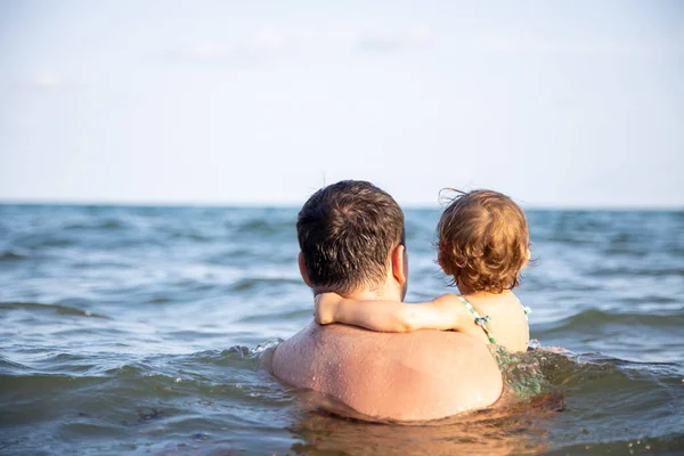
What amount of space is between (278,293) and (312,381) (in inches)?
201

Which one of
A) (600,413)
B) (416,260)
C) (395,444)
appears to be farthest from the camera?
(416,260)

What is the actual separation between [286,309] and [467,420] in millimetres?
4206

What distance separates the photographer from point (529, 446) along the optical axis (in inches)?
114

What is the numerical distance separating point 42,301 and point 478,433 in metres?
5.21

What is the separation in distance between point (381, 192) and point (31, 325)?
12.0ft

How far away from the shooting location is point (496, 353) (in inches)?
132

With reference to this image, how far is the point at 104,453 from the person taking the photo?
2855mm

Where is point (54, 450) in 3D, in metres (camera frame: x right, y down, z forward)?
(-1.07, 0.83, 2.88)

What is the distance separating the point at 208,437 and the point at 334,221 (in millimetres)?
984

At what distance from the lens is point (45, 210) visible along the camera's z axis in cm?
5100

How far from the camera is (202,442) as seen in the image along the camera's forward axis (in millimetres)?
2963

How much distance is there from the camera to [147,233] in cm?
1897

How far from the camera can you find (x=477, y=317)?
3.33 m

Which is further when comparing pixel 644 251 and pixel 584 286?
pixel 644 251

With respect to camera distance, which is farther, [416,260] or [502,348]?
[416,260]

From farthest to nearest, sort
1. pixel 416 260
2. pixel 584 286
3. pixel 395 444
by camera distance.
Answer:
pixel 416 260 > pixel 584 286 > pixel 395 444

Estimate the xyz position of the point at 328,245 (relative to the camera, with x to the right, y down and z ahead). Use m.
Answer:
(-0.05, 0.07, 3.02)

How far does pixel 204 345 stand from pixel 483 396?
2788 millimetres

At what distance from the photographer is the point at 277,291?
831 centimetres

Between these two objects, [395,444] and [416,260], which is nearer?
[395,444]

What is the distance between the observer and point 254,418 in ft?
10.7

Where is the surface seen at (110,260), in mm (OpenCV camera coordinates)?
(-3579, 501, 11922)
